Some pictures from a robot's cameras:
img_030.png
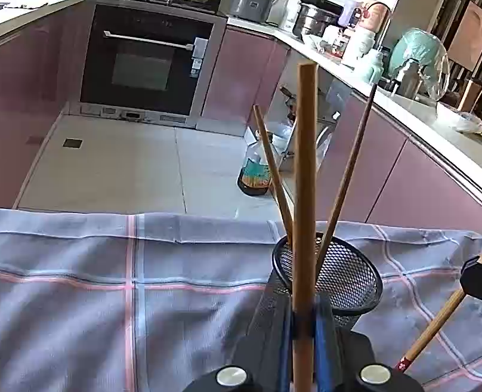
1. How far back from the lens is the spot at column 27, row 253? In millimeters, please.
306
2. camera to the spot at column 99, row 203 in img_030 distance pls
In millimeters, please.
1567
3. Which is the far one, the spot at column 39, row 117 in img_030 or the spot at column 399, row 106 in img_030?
spot at column 39, row 117 in img_030
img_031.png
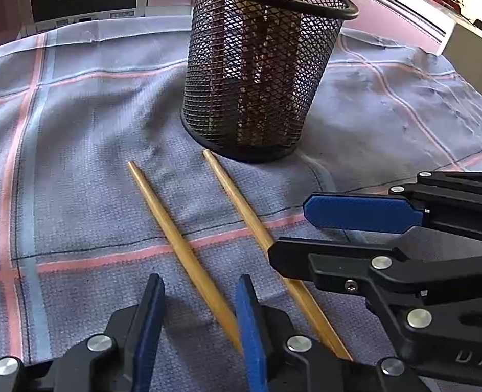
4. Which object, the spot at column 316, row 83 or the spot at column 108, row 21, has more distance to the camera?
spot at column 108, row 21
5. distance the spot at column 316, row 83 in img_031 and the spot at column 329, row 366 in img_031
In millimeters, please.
141
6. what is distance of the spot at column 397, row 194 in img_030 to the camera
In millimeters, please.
1055
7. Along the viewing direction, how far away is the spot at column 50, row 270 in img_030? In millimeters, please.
300
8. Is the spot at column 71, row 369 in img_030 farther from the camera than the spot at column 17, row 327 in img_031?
yes
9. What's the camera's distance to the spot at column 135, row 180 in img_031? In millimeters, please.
153
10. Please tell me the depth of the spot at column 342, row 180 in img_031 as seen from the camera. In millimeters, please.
185
